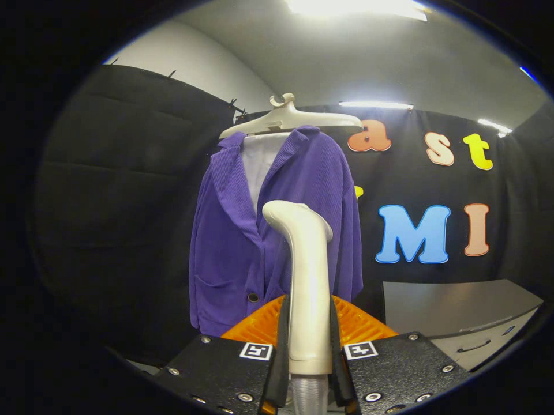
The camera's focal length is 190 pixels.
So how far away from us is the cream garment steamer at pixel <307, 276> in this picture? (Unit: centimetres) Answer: 12.2
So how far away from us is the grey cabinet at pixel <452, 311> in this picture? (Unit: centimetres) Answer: 22.8
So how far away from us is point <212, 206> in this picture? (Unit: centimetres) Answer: 40.1
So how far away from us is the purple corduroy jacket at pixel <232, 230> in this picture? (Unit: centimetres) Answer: 36.9
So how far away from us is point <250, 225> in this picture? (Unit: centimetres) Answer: 34.8
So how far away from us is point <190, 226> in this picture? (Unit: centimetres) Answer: 95.0
